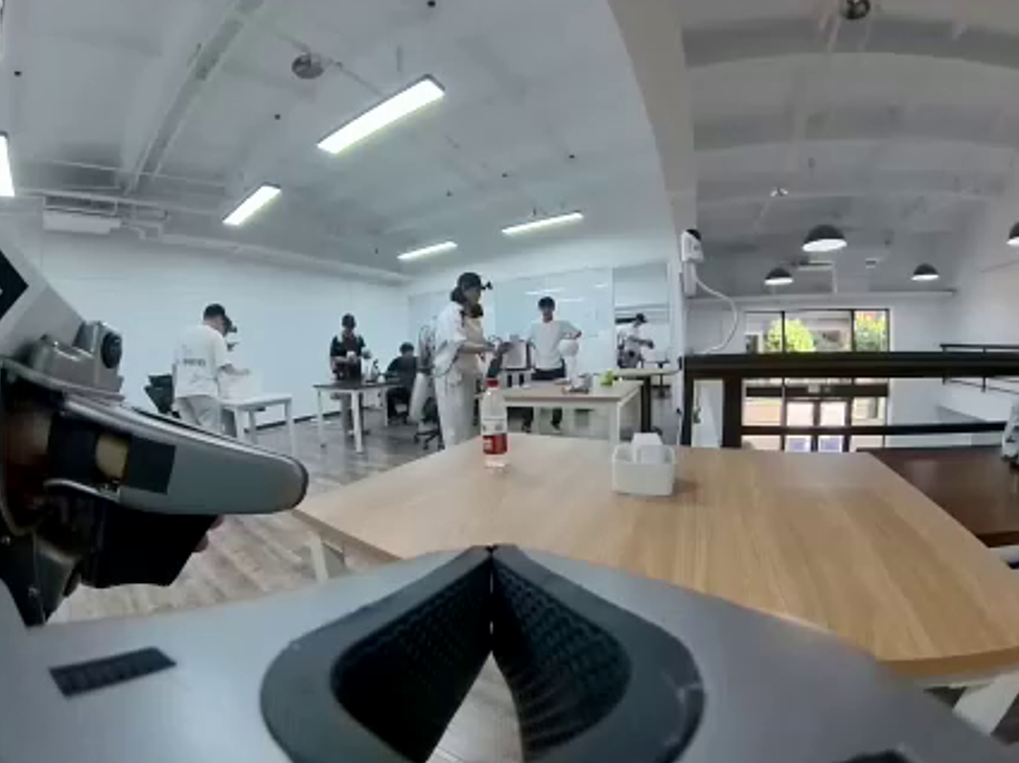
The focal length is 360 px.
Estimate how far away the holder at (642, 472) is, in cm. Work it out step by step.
Real size ~ 11.7 cm
Edges: (613, 464), (673, 464)
Apparent size = 673 - 613 = 60 px
Depth = focal length * real size / apparent size = 360 * 11.7 / 60 = 70.2 cm
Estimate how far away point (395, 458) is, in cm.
366.2
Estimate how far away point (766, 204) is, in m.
4.34
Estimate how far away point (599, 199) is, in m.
5.21
